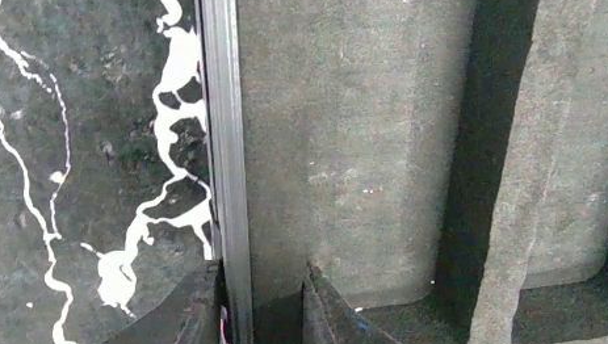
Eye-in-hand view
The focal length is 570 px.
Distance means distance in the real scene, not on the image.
- Calculate the distance from pixel column 276, row 130 to pixel column 297, row 184.
- 1.4cm.
- How far apart are pixel column 113, row 318 and pixel column 116, row 324 in real space, point to point?
- 0.3cm.
- What distance separates pixel column 268, row 342 from pixel column 87, row 86?
- 8.0cm.
- What's the z-distance of pixel column 87, row 86 from the camera?
- 14.4cm.
- Between pixel column 276, row 130 and pixel column 113, row 318, how much farther out is the latter?
- 5.3cm.
- Does pixel column 116, row 324 fall at a range of less than 33cm from the camera? Return a boolean.
- True
- Give the depth of pixel column 268, row 342 relative to the camera.
- 14.1cm.
- Tell me how far into the scene pixel column 520, row 163 sits, measured from the camera.
- 13.4cm.
